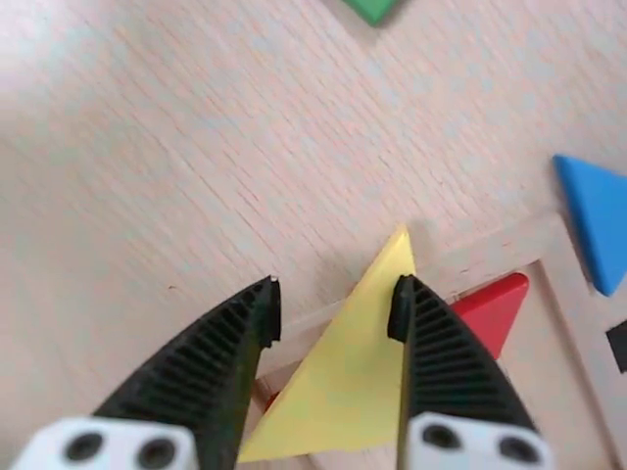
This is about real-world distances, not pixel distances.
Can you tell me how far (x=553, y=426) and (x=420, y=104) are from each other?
0.125 metres

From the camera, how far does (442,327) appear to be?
0.106m

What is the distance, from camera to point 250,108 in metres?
0.122

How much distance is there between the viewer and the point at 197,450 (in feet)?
0.245

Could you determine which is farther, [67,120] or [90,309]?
[90,309]

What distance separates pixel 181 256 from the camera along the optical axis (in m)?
0.139

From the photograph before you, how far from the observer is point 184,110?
0.123 meters

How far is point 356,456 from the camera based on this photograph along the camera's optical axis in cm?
16.7

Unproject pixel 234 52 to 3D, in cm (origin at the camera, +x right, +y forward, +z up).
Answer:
(-1.9, 11.7, 4.7)

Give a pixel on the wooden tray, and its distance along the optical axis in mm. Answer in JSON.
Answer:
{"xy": [480, 258], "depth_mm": 136}

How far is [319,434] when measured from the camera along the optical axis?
14.5cm

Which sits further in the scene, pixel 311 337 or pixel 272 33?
pixel 311 337

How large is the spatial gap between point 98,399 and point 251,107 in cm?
11.9

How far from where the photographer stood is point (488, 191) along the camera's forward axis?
0.129 metres

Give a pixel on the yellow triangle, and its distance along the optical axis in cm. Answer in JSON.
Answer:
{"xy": [343, 381], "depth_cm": 14.0}

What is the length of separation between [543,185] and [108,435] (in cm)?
12.3

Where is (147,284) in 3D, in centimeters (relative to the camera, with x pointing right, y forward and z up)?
(-5.1, 14.3, -1.7)

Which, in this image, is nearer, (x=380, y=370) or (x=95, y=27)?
(x=95, y=27)
